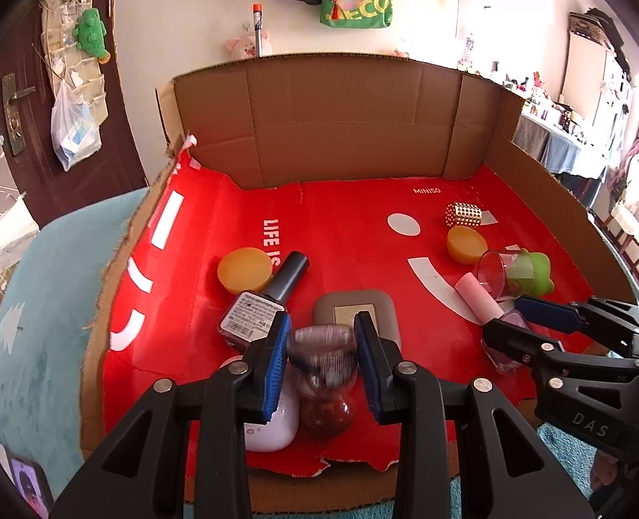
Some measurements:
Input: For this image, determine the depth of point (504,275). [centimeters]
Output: It's about 15.1cm away.
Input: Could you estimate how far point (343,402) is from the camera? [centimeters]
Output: Point (343,402) sits about 10.2cm away.
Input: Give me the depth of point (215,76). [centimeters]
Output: 16.5cm from the camera.
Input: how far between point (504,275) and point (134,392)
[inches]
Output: About 9.7in apart.
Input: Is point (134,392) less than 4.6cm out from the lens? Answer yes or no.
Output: No.
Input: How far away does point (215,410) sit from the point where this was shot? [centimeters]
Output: Depth: 5.8cm.
